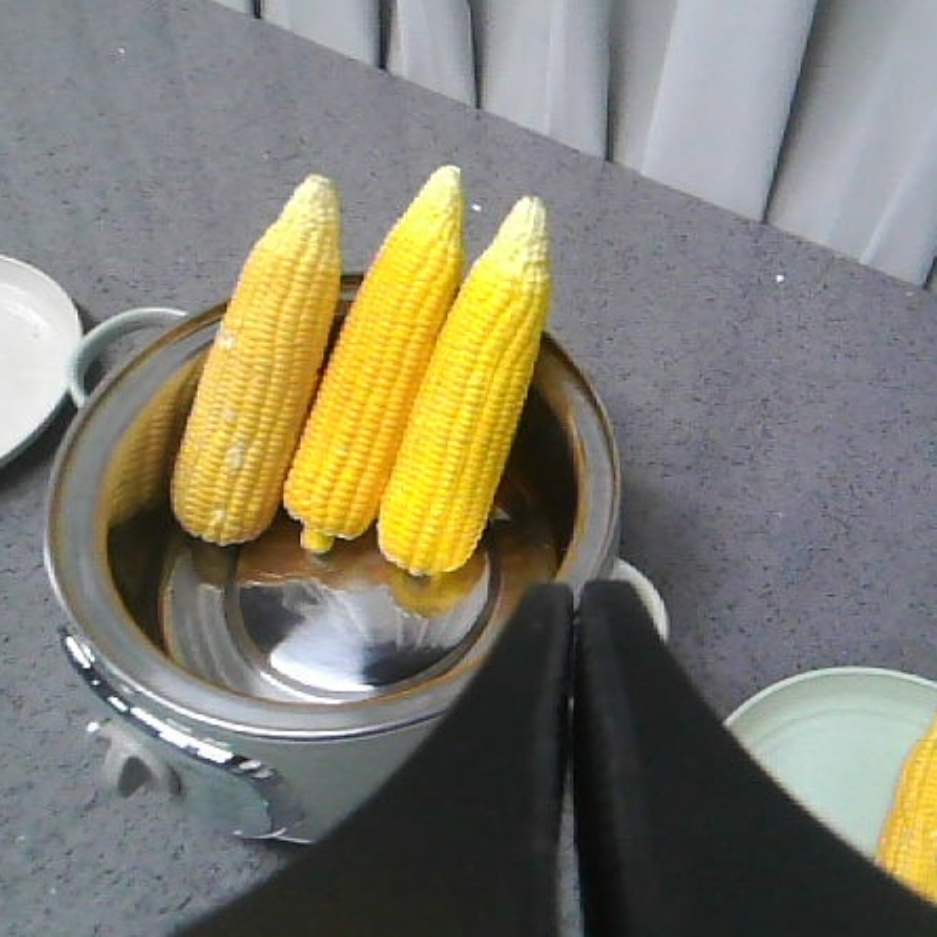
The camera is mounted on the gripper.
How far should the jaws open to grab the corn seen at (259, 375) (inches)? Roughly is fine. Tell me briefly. Just about 2 inches.
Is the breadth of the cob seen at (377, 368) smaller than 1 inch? no
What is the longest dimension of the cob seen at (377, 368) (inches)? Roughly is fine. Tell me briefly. Somewhere around 8 inches.
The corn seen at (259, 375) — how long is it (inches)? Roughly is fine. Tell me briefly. around 7 inches
